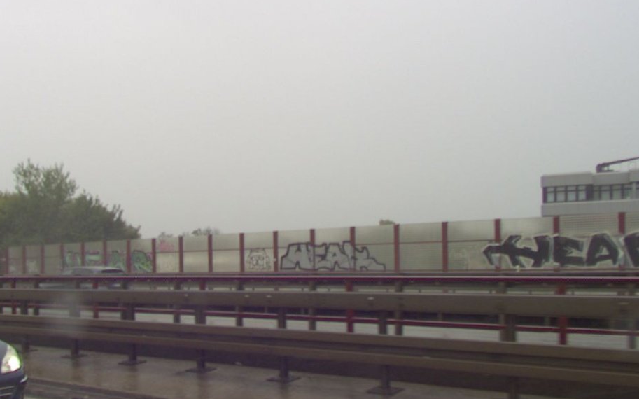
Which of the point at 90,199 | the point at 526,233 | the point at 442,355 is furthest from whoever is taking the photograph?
the point at 90,199

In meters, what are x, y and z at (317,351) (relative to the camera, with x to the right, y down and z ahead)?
(-0.03, 1.60, 7.63)

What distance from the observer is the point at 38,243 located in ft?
146

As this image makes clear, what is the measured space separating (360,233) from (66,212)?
87.2ft

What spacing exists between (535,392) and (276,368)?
3.19 metres

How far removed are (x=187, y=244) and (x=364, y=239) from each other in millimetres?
10009

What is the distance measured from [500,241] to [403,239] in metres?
3.81

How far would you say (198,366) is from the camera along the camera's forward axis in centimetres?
906

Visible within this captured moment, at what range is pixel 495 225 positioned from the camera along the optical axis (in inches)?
1079

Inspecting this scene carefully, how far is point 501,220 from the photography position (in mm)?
27310

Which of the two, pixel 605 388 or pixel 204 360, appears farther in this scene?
pixel 204 360

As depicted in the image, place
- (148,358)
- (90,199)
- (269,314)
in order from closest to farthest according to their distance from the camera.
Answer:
(269,314) < (148,358) < (90,199)

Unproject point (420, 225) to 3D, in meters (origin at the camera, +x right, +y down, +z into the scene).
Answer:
(3.89, 1.03, 28.93)

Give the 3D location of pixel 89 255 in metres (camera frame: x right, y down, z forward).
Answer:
(-13.59, 3.17, 39.66)

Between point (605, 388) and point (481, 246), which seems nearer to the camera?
point (605, 388)

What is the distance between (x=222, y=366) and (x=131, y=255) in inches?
1163

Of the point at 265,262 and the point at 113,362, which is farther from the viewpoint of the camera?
the point at 265,262

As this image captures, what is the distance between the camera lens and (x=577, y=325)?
717cm

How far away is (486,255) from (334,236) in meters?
6.58

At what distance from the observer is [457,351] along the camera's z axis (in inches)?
271

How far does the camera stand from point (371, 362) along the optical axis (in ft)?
24.0

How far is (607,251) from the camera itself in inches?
1005

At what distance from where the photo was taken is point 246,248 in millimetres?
33348
